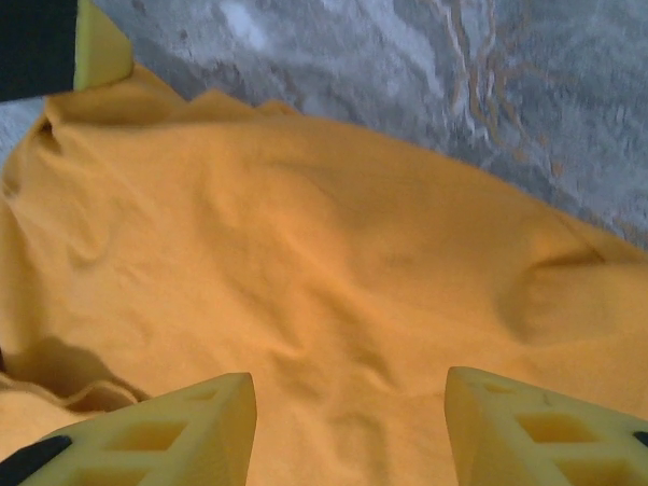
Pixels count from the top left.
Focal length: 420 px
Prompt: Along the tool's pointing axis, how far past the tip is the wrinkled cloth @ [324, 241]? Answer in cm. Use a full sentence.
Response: The along-axis distance from the fingertips to the wrinkled cloth @ [324, 241] works out to 7.1 centimetres.

